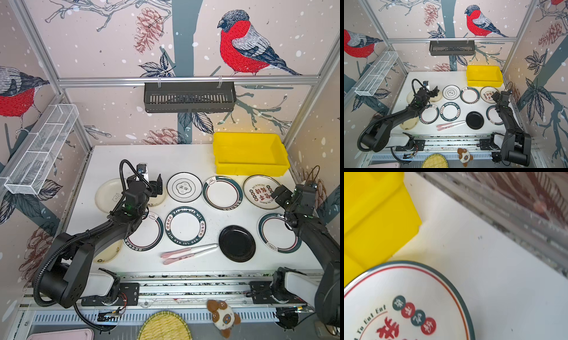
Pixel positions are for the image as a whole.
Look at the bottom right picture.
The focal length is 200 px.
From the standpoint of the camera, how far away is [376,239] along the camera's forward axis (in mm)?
239

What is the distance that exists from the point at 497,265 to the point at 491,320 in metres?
0.060

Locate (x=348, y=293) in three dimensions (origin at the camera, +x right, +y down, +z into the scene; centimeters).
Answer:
(-14.3, 4.6, 24.2)

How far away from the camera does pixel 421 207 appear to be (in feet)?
1.027

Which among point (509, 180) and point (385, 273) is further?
point (509, 180)

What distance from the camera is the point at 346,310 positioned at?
24.0 centimetres

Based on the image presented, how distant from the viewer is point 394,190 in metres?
0.211

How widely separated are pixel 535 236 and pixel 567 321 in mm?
132

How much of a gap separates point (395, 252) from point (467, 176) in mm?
195

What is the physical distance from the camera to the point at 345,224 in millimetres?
192

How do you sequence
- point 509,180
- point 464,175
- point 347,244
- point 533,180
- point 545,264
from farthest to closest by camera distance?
point 464,175
point 509,180
point 533,180
point 545,264
point 347,244

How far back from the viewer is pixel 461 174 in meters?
0.398

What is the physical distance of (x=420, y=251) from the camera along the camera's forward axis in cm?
27.5

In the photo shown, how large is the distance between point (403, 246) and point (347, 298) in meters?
0.103

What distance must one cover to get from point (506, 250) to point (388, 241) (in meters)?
0.147

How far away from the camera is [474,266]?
9.70 inches

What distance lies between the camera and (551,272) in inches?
8.85

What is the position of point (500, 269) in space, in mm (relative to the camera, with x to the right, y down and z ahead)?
(48, 16, 238)

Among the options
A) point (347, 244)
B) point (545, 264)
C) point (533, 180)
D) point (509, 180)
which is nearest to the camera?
point (347, 244)

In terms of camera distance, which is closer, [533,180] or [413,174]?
[533,180]

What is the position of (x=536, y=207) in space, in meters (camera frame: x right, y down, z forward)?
(0.105, -0.059, 0.306)

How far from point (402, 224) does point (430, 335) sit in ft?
0.445

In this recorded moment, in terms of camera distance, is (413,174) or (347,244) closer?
(347,244)
